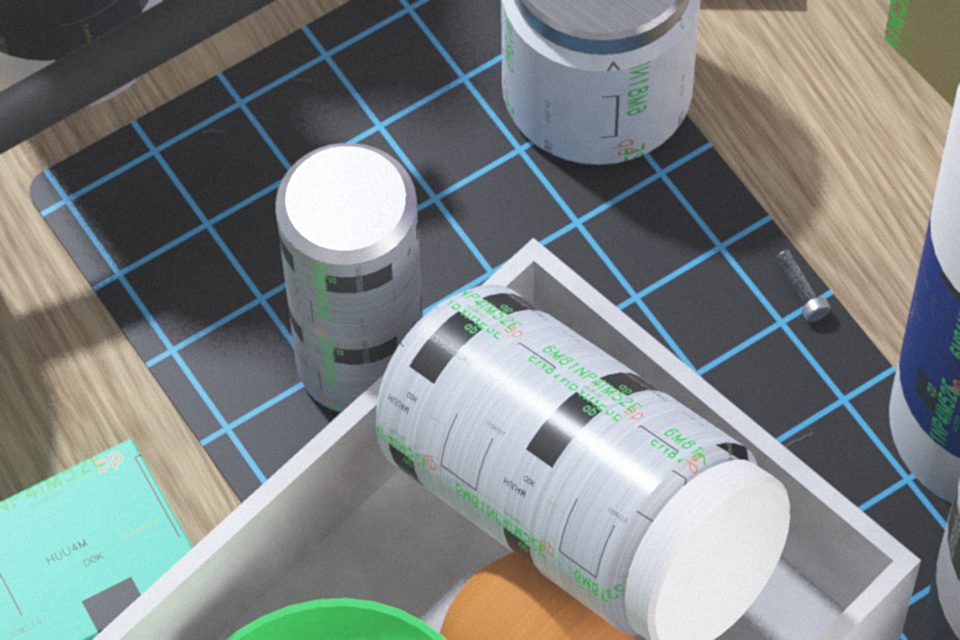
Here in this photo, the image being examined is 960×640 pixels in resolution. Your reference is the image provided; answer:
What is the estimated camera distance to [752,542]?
119.6 centimetres

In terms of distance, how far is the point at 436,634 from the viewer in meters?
1.238

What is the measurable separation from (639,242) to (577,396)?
20.2cm

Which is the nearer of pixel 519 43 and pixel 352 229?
pixel 352 229

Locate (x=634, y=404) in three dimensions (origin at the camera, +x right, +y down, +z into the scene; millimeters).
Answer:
(56, 31, 1197)

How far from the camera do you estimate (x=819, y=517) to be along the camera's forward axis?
49.76 inches

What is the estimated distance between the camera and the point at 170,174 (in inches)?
55.46

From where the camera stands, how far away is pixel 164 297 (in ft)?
4.530

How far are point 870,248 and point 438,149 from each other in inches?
7.39

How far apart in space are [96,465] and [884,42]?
0.393 m

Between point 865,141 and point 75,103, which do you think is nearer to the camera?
point 75,103

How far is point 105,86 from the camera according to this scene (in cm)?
131.7

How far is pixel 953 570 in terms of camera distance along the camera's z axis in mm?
1236

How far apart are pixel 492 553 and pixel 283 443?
9.9cm

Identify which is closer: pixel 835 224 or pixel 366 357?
pixel 366 357

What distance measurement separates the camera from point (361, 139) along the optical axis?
1.416 m

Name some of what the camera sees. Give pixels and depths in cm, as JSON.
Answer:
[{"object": "jar", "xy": [581, 467], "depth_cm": 118.3}]

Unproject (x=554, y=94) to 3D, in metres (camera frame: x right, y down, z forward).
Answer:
(0.031, -0.093, 1.362)
